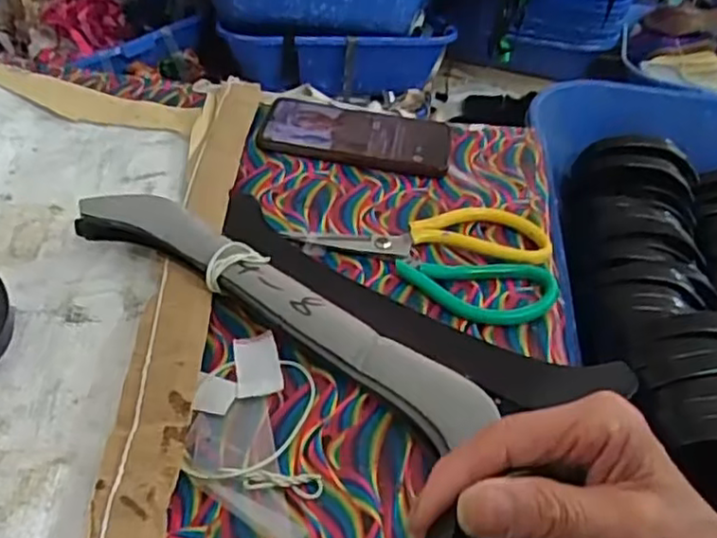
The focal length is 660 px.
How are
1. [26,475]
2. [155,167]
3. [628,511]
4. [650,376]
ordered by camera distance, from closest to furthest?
1. [628,511]
2. [26,475]
3. [650,376]
4. [155,167]

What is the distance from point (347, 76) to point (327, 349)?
1382 mm

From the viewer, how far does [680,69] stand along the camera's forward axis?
2282mm

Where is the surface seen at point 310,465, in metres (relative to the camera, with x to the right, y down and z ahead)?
(-0.025, 0.102, 0.350)

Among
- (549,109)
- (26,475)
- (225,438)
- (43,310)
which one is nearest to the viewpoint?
(26,475)

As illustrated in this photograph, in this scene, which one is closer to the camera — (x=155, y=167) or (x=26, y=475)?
(x=26, y=475)

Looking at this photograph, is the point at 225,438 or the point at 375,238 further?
the point at 375,238

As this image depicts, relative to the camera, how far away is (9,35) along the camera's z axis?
1.707 m

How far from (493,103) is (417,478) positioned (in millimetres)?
2094

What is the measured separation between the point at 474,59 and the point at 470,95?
13.5 centimetres

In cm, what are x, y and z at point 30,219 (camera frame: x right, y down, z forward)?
(-23.8, -3.6, 47.4)

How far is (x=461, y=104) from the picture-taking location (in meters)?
2.188

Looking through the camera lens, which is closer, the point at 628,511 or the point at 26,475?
the point at 628,511

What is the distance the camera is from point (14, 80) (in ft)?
1.883

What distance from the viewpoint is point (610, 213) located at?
0.769 meters

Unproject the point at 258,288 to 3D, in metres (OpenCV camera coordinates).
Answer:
(-0.062, 0.012, 0.409)

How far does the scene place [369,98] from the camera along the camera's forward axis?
173.1cm

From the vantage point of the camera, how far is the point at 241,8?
166.7cm

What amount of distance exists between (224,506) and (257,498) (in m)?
0.016

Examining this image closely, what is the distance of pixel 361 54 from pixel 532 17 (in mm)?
855

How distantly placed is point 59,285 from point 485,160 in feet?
1.186

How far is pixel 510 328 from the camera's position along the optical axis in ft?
1.421

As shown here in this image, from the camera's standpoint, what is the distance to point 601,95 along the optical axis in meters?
0.830
